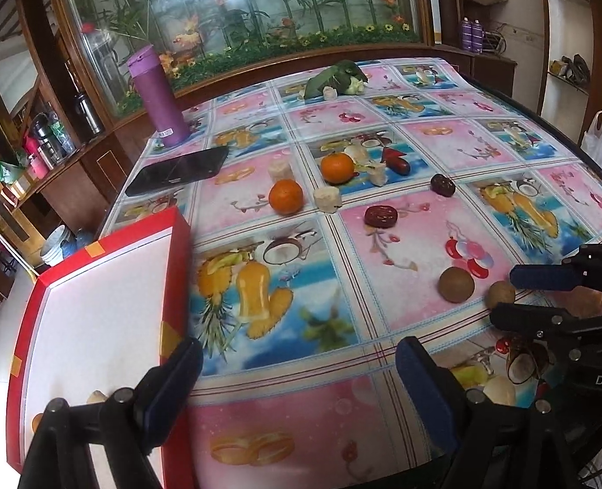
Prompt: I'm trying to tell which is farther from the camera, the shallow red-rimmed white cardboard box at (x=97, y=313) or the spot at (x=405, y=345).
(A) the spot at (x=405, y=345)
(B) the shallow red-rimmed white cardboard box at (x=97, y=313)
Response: (B) the shallow red-rimmed white cardboard box at (x=97, y=313)

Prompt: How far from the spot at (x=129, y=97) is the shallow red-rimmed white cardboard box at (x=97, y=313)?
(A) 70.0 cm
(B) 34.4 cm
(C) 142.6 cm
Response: (C) 142.6 cm

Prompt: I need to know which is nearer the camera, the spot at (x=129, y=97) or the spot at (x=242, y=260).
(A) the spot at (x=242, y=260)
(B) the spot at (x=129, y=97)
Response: (A) the spot at (x=242, y=260)

